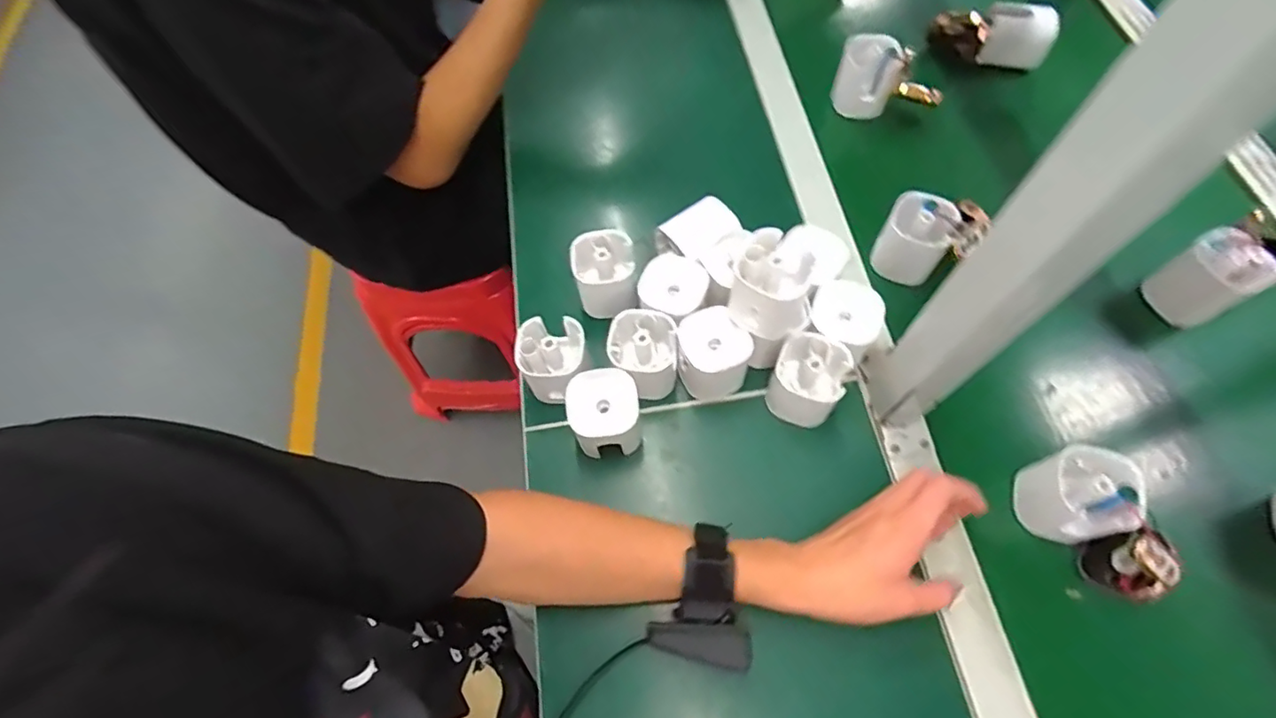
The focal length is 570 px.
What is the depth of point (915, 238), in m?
0.490
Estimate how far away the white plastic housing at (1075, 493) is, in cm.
41.1
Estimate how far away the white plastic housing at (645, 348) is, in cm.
48.2
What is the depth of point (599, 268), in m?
0.480
